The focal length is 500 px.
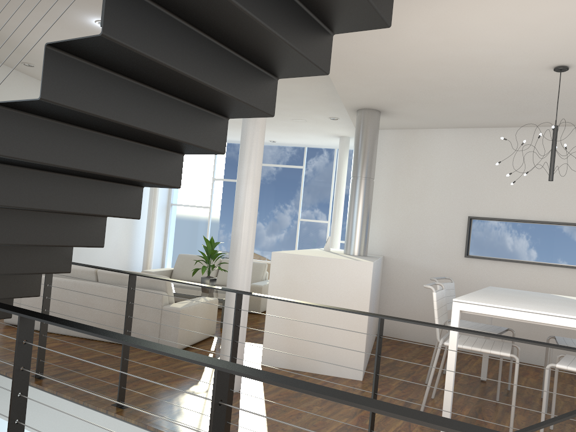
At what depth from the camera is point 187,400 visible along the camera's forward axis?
2819 millimetres

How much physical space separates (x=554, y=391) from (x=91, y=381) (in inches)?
107

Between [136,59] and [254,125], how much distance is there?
152cm

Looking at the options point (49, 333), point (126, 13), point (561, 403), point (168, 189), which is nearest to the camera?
point (126, 13)

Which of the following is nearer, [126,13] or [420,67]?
[126,13]

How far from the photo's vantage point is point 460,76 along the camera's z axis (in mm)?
3556

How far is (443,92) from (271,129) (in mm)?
3469

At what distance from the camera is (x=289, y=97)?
210 inches

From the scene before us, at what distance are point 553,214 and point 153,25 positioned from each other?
13.8 ft

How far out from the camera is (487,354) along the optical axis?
383 centimetres

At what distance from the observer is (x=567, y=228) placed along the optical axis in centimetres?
462

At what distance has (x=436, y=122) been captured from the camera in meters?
4.92

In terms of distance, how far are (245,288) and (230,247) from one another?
0.27 metres

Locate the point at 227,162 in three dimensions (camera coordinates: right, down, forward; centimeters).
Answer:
(-103, -92, 859)

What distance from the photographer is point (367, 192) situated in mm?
4636

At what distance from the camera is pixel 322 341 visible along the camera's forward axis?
3612 mm

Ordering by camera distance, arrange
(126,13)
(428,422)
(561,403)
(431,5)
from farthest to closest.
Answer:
(561,403) → (431,5) → (126,13) → (428,422)

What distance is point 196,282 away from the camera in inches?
260

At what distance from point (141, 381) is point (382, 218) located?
3178 mm

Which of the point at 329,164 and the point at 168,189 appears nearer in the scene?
the point at 329,164

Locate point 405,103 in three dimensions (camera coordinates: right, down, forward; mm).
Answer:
(1011, -969, 4367)

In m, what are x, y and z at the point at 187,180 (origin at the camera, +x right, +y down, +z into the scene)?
(-1.73, -0.62, 8.74)

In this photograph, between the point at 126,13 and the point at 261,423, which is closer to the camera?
the point at 126,13
